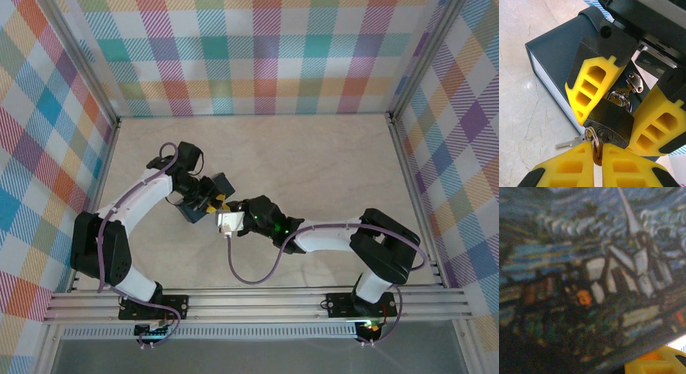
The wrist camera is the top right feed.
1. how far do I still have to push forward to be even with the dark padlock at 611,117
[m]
0.017 metres
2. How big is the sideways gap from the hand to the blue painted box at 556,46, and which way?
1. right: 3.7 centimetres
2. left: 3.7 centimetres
2. left: 3.7 centimetres
